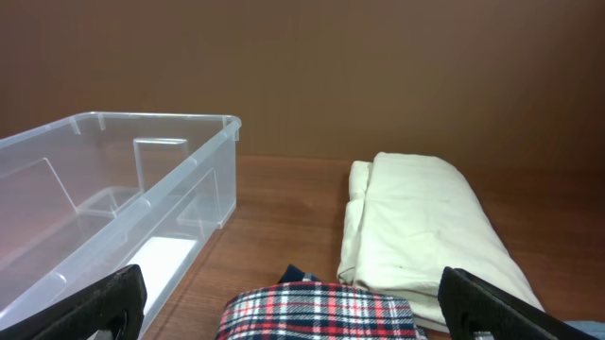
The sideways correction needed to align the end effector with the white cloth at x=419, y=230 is 13.5 cm to the right.
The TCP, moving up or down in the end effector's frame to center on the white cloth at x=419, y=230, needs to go 13.9 cm down.
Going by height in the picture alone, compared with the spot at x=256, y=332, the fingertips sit higher.
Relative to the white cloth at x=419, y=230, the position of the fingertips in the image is lower.
